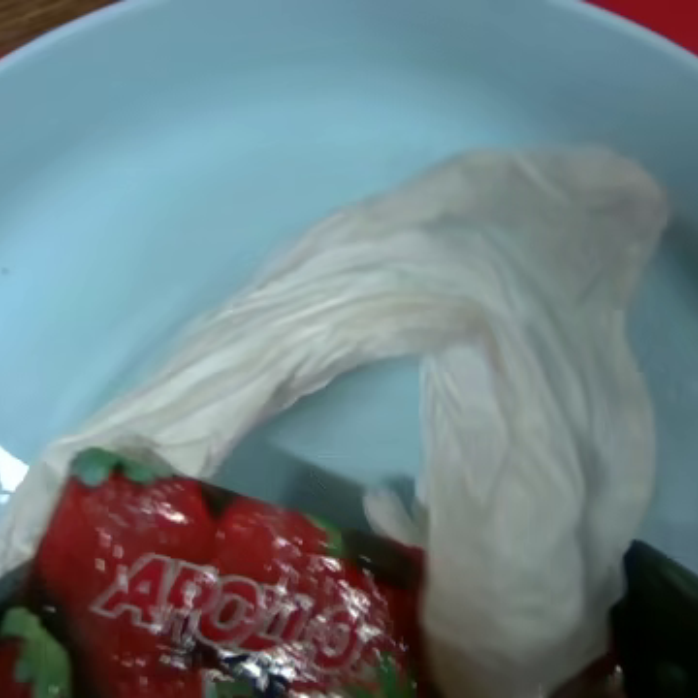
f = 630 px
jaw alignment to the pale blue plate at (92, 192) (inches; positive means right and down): [-1.6, -2.0]
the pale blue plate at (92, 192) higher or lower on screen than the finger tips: higher
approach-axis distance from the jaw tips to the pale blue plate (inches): 1.1
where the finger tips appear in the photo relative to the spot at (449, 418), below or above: below
